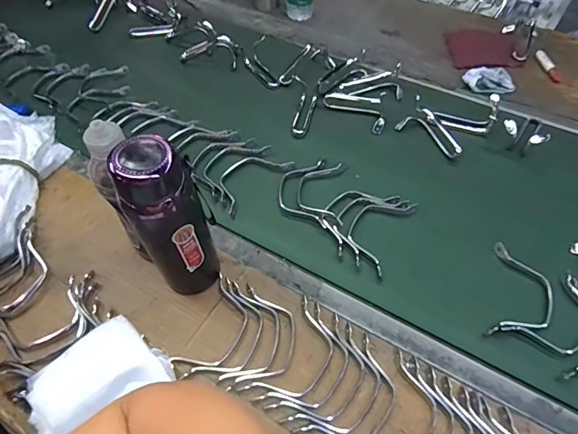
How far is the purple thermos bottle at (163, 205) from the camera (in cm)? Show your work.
Edge pixels: (130, 137), (205, 290)
Actual span ≈ 20.1 cm
Apparent span = √((205 − 130)² + (290 − 137)²) = 170 px
Focal length ≈ 420 px
Depth = focal length × actual span / apparent span = 420 × 20.1 / 170 = 49.7 cm
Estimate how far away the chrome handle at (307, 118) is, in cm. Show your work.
Edge pixels: (312, 95), (299, 138)
Actual span ≈ 8.4 cm
Apparent span = √((312 − 299)² + (138 − 95)²) = 45 px
Depth = focal length × actual span / apparent span = 420 × 8.4 / 45 = 78.4 cm
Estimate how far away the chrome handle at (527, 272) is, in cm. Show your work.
Edge pixels: (499, 241), (503, 327)
Actual span ≈ 11.4 cm
Apparent span = √((503 − 499)² + (327 − 241)²) = 86 px
Depth = focal length × actual span / apparent span = 420 × 11.4 / 86 = 55.7 cm
